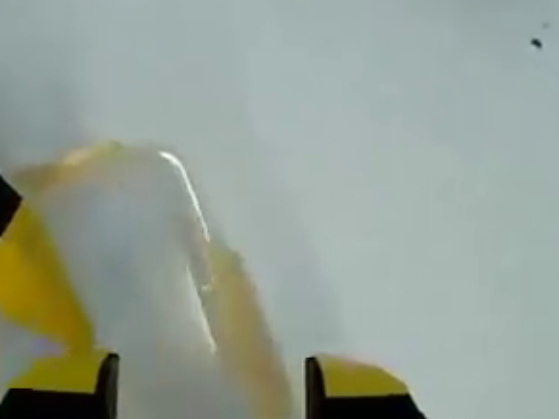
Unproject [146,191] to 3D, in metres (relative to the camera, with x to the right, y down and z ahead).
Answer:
(-0.076, -0.010, 0.225)

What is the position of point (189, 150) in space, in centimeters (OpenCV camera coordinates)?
(-5.3, -3.5, 23.4)

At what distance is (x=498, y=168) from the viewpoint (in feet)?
0.782

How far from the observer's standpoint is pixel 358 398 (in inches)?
3.34

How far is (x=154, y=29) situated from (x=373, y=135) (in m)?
0.174

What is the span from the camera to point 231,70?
0.841 feet

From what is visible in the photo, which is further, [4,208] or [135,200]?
[135,200]

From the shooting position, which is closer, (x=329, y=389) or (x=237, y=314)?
(x=329, y=389)

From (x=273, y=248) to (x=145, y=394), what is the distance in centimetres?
10.3

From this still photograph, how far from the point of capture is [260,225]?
0.221 meters

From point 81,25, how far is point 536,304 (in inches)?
14.93

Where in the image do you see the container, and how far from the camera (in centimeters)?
[129,325], 19.8 centimeters

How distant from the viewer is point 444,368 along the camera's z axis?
0.197 meters

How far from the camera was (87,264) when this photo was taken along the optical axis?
0.683 ft

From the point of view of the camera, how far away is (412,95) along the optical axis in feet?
0.834

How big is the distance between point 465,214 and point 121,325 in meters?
0.204

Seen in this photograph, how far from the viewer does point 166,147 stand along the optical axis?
0.235 metres

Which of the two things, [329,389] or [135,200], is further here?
[135,200]
